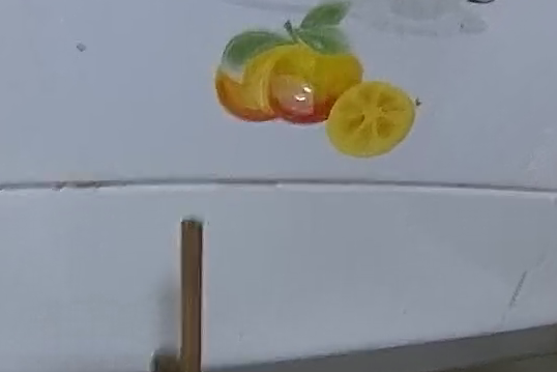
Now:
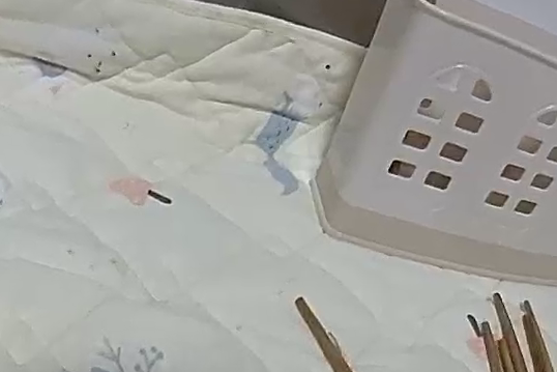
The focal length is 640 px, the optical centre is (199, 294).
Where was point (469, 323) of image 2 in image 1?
out of view
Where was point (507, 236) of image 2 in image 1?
out of view
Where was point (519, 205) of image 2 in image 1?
out of view
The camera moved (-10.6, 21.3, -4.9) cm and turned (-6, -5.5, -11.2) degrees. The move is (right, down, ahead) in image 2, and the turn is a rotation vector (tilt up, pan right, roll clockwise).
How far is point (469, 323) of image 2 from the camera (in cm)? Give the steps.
Same point in image 1: out of view, so can't triangulate
Estimated depth: about 33.1 cm
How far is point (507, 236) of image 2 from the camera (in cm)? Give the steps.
Same point in image 1: out of view, so can't triangulate
Estimated depth: about 35.1 cm
